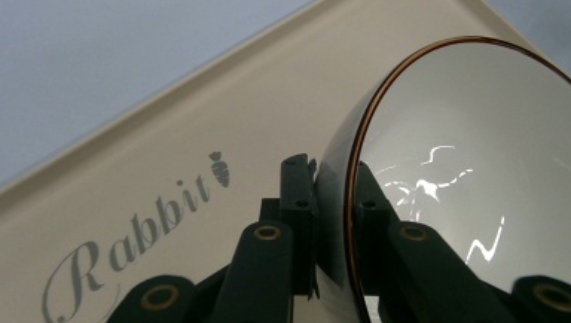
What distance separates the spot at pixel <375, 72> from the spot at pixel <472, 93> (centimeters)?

12.3

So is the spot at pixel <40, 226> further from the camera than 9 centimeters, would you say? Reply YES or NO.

YES

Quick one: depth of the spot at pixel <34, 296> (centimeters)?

13.3

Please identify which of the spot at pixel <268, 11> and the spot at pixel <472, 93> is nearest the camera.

spot at pixel <472, 93>

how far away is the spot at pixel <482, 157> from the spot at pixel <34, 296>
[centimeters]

18.4

